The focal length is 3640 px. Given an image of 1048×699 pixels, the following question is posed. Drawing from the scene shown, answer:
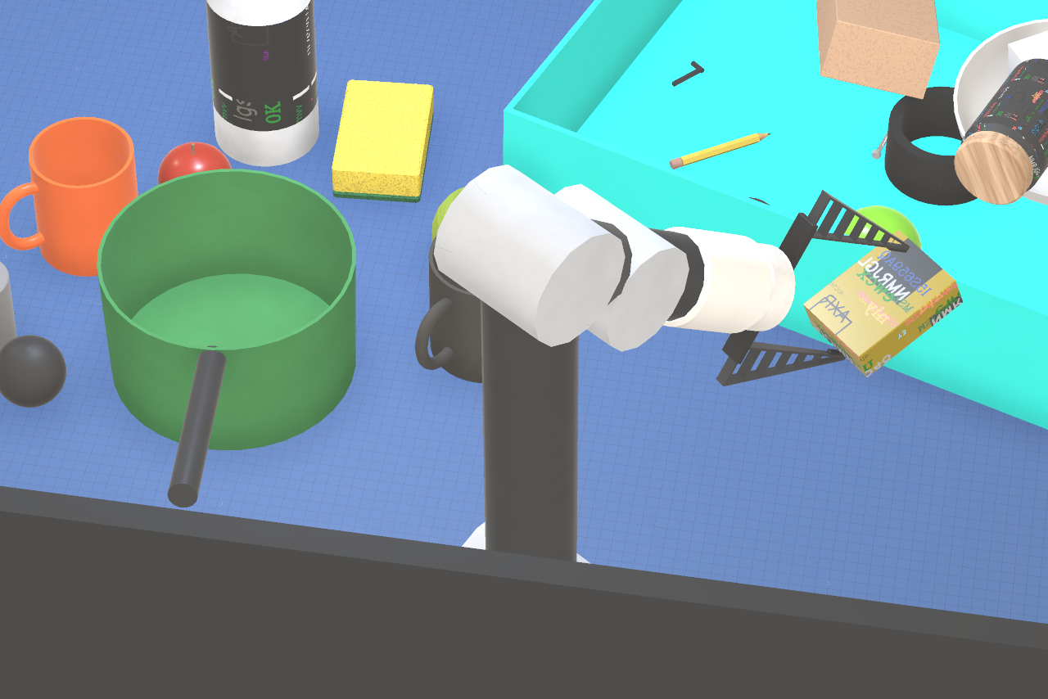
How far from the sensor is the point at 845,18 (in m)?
3.006

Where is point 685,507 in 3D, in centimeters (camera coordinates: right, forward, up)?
(12.4, 278.8, -12.1)

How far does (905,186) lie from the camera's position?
3.022m

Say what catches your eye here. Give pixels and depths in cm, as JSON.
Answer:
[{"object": "hex key", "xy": [689, 74], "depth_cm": 312.4}, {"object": "box", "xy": [878, 43], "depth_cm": 300.7}]

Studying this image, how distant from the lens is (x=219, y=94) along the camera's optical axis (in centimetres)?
301.7

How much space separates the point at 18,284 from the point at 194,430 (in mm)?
356

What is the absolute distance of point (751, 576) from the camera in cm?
274.1

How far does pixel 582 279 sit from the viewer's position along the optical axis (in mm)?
2242

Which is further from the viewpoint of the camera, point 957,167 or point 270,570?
point 957,167

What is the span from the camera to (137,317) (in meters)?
2.920

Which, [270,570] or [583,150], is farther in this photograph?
[583,150]

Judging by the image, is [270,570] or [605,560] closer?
[270,570]

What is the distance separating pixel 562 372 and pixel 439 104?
830mm

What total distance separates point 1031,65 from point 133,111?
2.493 ft

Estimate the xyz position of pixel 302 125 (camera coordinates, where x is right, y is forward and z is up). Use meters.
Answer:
(-0.185, 3.036, 0.187)

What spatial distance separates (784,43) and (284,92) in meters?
0.457

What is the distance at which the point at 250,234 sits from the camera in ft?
9.594

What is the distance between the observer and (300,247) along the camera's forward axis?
2.915 m
